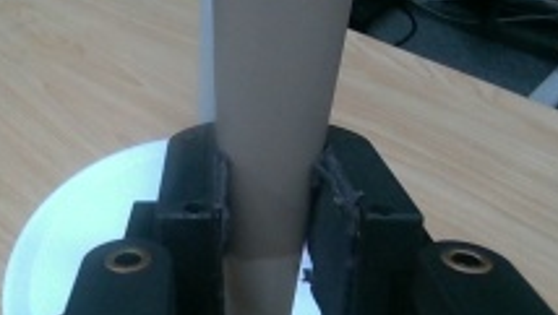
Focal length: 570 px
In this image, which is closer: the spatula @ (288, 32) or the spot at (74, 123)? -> spatula @ (288, 32)
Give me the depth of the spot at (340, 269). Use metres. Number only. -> 0.082
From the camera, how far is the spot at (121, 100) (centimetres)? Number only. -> 41.7
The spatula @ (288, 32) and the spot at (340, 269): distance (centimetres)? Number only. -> 3.4
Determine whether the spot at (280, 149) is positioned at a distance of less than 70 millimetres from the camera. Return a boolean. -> False
